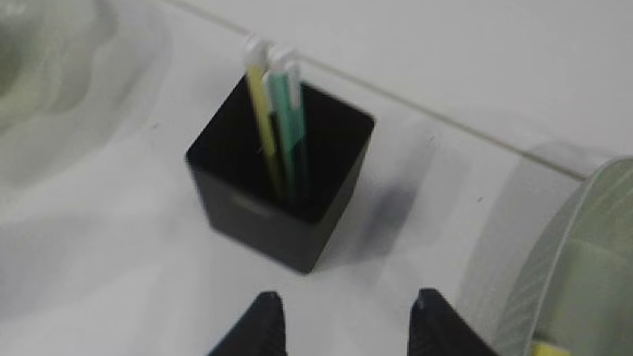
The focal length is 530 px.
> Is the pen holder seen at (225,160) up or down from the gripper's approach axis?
down
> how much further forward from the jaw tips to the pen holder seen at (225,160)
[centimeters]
18.5
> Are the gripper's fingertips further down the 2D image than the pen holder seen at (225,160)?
Yes.
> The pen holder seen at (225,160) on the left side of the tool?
Yes.
